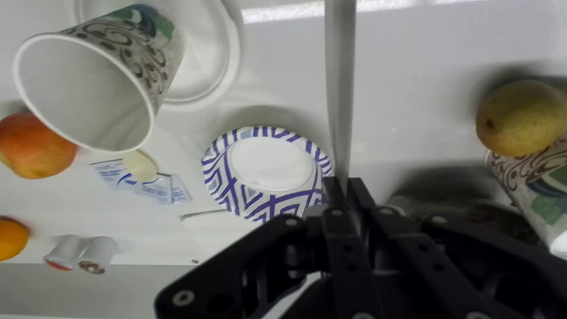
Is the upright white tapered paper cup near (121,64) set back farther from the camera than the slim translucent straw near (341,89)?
yes
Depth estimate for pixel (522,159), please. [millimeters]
303 millimeters
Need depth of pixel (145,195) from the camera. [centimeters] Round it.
46 centimeters
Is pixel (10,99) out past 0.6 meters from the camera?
no
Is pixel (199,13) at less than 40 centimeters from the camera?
yes
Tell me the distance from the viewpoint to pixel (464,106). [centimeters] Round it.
32 centimeters
